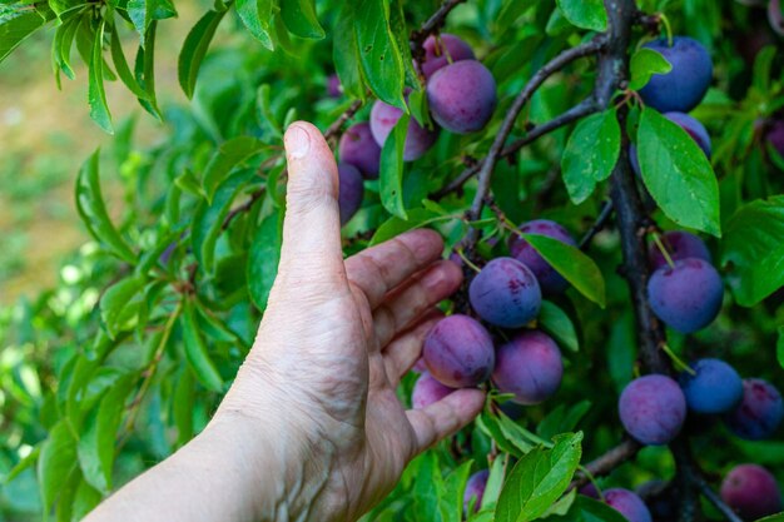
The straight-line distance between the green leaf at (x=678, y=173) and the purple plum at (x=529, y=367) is 4.8 in.
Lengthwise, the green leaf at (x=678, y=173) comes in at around 2.7 in.
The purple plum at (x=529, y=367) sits 27.9 in from the camera.
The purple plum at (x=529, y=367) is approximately 1.3 in in width.
